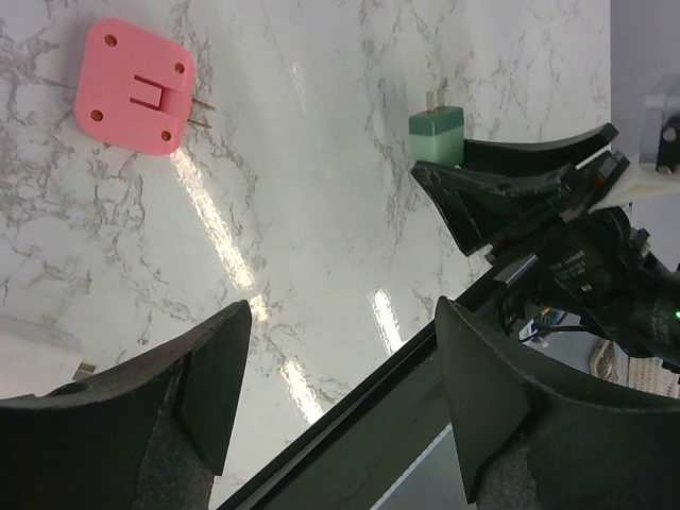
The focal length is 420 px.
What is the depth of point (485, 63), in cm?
42.5
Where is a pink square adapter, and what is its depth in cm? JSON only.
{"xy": [133, 96], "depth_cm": 22.8}
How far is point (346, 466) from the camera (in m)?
0.416
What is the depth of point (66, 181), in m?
0.231
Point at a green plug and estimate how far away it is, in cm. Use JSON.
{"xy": [438, 128], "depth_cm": 31.1}
